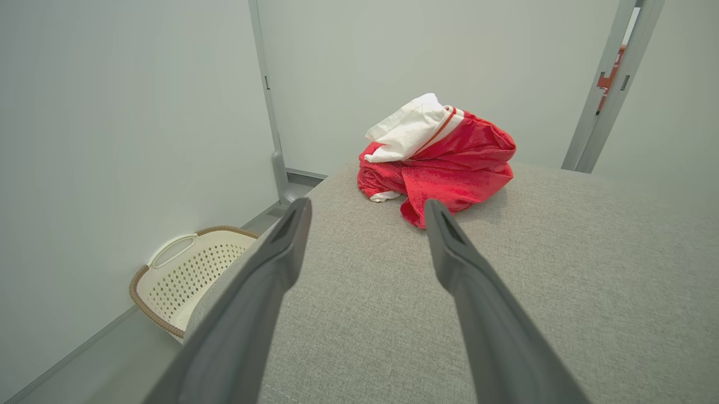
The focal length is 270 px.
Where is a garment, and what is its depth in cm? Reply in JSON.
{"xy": [444, 163], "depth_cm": 34.0}
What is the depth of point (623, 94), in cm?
61.8
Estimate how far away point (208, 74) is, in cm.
59.6
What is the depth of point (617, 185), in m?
0.409
